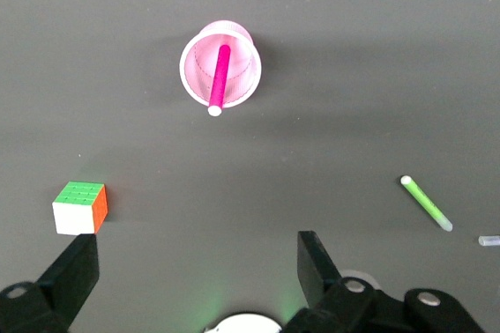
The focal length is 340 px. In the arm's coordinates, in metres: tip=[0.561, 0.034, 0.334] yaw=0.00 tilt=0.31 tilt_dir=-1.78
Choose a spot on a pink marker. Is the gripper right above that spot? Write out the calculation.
Pink marker: at (220, 75)
Going straight down, the gripper lands at: (223, 103)
Gap right in the image ≈ -0.004 m
Gap up in the image ≈ 0.024 m
Image right, in the arm's axes = (cos(yaw), sin(yaw)) = (cos(0.00), sin(0.00)) = (1.000, 0.000)
Image up, in the arm's axes = (-sin(yaw), cos(yaw)) = (0.000, 1.000)
Move = gap right × image right + gap up × image up = -0.004 × (1.000, 0.000) + 0.024 × (0.000, 1.000) = (-0.004, 0.024) m
Goal = tip + move = (0.561, 0.034) + (-0.004, 0.024) = (0.557, 0.058) m
Length of the move = √((-0.004)² + 0.024²) = 0.024 m
Lined up (within 0.02 m)? 0.024 ≥ 0.02, so no
